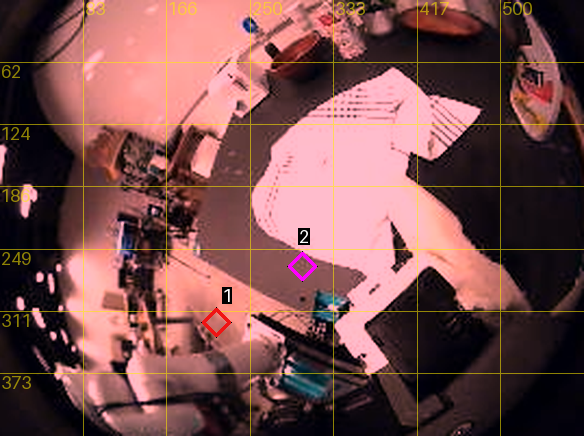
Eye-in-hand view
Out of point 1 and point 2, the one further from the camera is point 1.
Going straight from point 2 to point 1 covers 2.04 metres.
